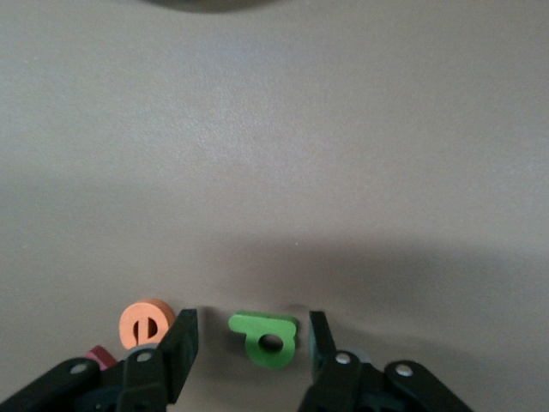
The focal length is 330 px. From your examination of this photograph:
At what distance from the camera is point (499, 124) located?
0.150 meters

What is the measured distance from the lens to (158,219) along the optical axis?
0.548 feet

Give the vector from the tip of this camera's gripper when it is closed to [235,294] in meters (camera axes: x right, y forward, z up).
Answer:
(-0.010, 0.001, 0.016)

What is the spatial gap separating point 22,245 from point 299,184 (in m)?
0.150

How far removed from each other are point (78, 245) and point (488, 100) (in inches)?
8.36

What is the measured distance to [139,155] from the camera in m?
0.167

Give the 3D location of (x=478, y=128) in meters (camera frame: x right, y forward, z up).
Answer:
(0.093, 0.151, 0.036)

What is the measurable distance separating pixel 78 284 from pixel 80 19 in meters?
0.136

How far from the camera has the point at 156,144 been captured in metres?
0.166

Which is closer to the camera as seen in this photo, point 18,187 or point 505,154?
point 505,154

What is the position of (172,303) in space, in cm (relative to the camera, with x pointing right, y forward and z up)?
(-5.3, 16.7, -4.9)

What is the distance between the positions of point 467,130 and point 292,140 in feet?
0.265

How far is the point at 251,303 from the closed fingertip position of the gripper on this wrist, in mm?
12

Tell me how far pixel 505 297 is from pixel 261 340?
117 millimetres

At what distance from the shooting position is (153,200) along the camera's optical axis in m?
0.167

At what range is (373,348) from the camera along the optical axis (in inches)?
6.26

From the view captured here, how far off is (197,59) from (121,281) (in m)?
0.119

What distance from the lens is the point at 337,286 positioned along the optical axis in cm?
16.0

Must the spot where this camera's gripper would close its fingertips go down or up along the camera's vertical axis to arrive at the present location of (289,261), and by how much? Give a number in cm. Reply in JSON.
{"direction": "up", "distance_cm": 3.4}

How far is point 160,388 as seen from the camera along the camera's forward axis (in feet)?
0.309

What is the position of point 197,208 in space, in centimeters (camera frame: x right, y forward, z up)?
(-3.9, 16.5, 0.0)

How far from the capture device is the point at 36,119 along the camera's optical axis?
0.562 feet

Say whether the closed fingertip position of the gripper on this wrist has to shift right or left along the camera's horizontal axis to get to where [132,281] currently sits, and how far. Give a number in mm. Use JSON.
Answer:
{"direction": "left", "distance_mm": 63}
